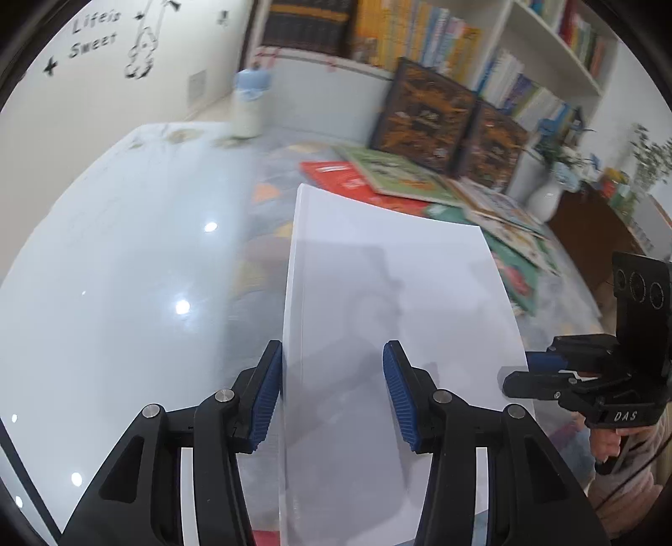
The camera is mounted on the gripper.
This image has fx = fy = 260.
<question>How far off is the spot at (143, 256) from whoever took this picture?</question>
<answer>~7.9 in</answer>
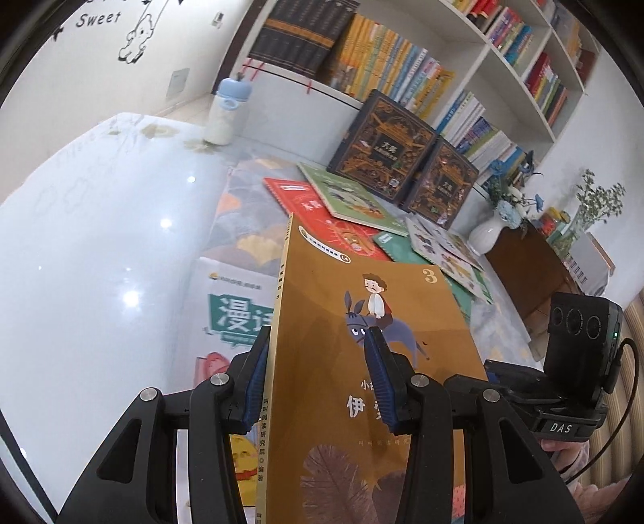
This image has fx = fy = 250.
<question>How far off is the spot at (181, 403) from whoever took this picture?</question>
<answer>~2.5 in</answer>
